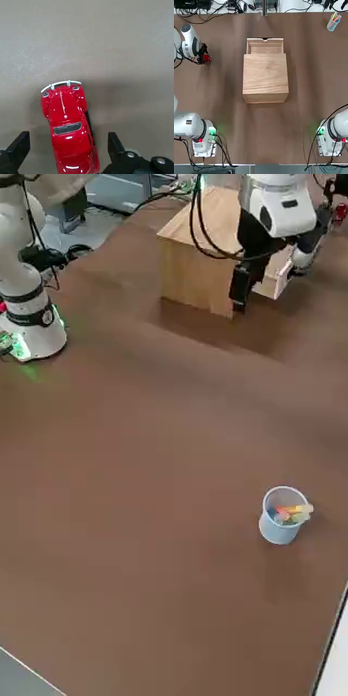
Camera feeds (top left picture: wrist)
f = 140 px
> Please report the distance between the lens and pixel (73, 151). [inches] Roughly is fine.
5 in
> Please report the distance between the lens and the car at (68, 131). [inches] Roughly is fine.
5 in
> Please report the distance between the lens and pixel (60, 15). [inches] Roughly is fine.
6 in
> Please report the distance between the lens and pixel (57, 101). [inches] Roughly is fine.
5 in
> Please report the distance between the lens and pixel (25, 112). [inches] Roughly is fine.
6 in
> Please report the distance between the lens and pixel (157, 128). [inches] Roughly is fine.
7 in
